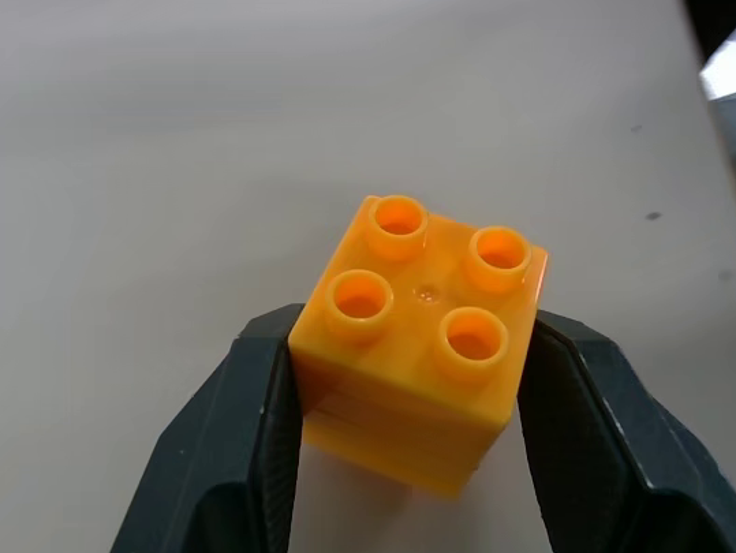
Seen from the camera, the point at x=649, y=454 lies at a depth of 6.0 cm.
Of the two, the point at x=531, y=287 and the point at x=628, y=411, the farther is the point at x=531, y=287.
From where the picture was taken, the point at x=303, y=396 is about 8.8 cm away.
The straight-line distance between the point at x=269, y=336 and the point at x=531, y=287 is 4.2 cm.
The picture puts the point at x=241, y=343 at a depth of 8.2 cm.
Measured from the camera, the point at x=358, y=257 is 9.0 cm away.
